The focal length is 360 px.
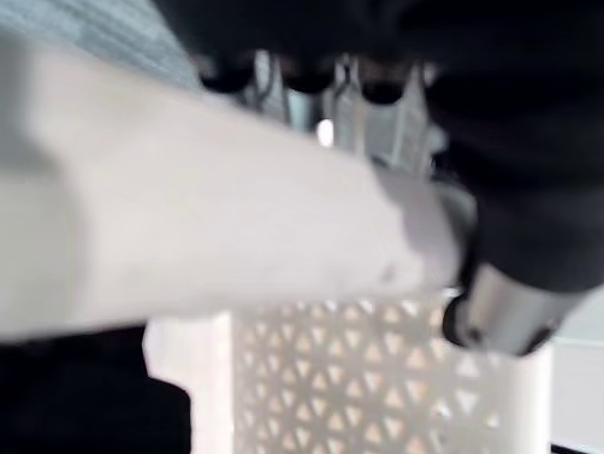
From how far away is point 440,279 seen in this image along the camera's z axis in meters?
0.077

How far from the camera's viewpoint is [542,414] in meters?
0.103

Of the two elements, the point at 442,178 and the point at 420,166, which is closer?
the point at 442,178

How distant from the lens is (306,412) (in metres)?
0.156

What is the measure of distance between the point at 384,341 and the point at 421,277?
71 mm

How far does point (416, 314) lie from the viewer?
0.128 m

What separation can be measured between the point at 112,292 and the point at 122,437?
16.5 centimetres

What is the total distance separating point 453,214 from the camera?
0.251 feet

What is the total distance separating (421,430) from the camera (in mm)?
123

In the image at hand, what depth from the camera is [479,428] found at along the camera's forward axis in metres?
0.112

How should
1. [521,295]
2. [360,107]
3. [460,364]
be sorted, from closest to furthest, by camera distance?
1. [521,295]
2. [460,364]
3. [360,107]

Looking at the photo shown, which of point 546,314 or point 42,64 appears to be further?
point 546,314

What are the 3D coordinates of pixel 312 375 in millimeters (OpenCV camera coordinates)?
(5, 65, 157)

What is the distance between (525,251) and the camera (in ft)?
0.181

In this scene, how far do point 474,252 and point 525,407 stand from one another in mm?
64

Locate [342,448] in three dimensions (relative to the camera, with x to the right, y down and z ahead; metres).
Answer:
(0.016, 0.090, 0.142)

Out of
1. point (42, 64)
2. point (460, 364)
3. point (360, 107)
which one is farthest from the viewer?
point (360, 107)

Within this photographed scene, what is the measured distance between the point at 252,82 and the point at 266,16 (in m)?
0.048

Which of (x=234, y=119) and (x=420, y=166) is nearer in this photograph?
(x=234, y=119)

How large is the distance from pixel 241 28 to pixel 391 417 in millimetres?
131

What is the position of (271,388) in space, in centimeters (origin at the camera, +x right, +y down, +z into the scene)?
(-1.4, 7.7, 17.3)

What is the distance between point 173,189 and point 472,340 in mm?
71

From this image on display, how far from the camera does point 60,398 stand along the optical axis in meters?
0.136
